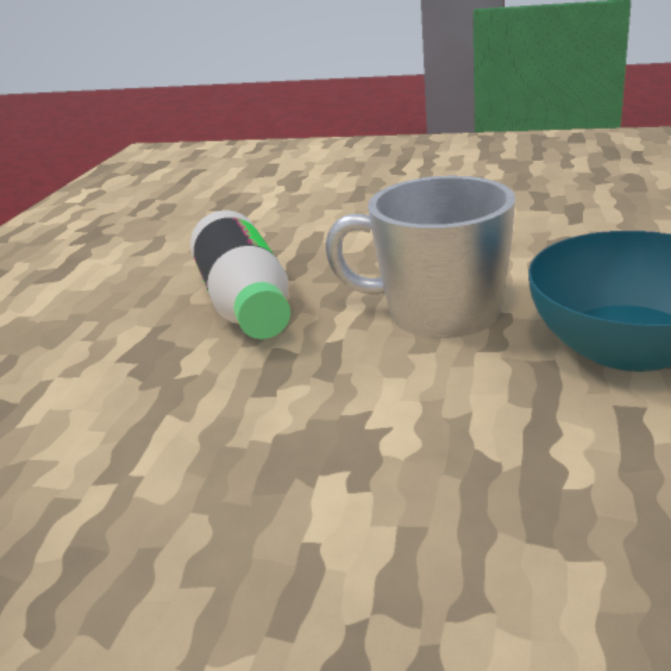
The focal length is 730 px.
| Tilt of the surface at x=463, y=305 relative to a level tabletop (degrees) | 82 deg |
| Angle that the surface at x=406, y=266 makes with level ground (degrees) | 84 deg |
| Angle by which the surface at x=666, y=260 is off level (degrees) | 68 deg |
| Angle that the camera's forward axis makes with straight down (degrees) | 60 deg |
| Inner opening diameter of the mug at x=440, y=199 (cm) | 7.4 cm |
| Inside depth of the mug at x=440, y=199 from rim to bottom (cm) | 6.8 cm |
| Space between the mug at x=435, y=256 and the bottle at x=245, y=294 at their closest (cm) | 2.7 cm |
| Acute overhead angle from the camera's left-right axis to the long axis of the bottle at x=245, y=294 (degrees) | 72 deg |
